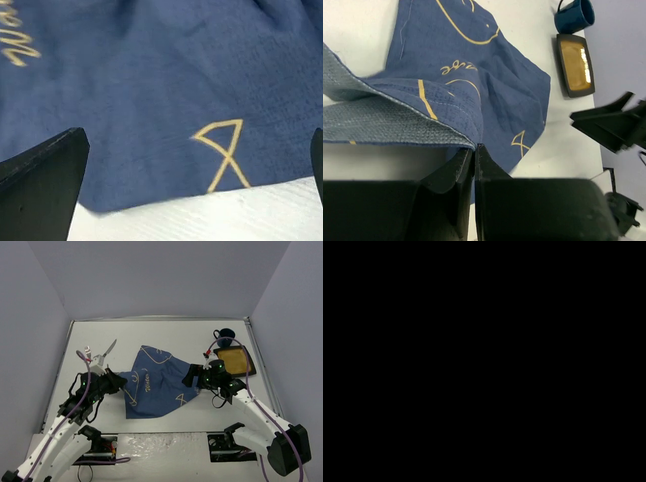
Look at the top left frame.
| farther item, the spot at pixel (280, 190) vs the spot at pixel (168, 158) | spot at pixel (168, 158) |
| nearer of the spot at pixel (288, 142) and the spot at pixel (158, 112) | spot at pixel (288, 142) |
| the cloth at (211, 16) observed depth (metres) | 0.257 |
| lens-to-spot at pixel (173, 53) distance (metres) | 0.278 |
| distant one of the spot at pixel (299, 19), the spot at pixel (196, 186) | spot at pixel (196, 186) |
